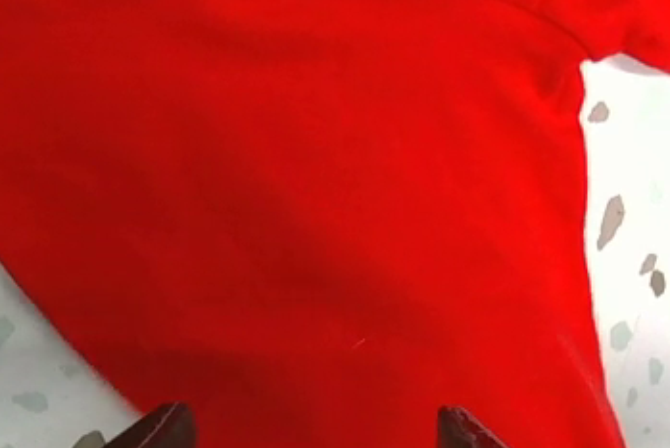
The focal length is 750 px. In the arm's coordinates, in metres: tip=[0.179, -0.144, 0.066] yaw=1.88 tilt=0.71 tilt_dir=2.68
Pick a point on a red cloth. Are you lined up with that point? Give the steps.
Red cloth: at (240, 85)
Spot straight below the gripper: (210, 328)
Gap right in the picture ≈ 0.012 m
Gap up in the picture ≈ 0.059 m
Picture right, in the arm's axes = (cos(yaw), sin(yaw)) = (cos(1.88), sin(1.88)) = (-0.304, 0.953)
Picture up, in the arm's axes = (-sin(yaw), cos(yaw)) = (-0.953, -0.304)
Move = gap right · picture right + gap up · picture up = 0.012 · (-0.304, 0.953) + 0.059 · (-0.953, -0.304) = (-0.060, -0.006) m
Target = tip + move = (0.179, -0.144) + (-0.060, -0.006) = (0.119, -0.150) m
Distance to move = √((-0.060)² + (-0.006)²) = 0.060 m
Lined up (within 0.02 m)? 0.060 ≥ 0.02, so no
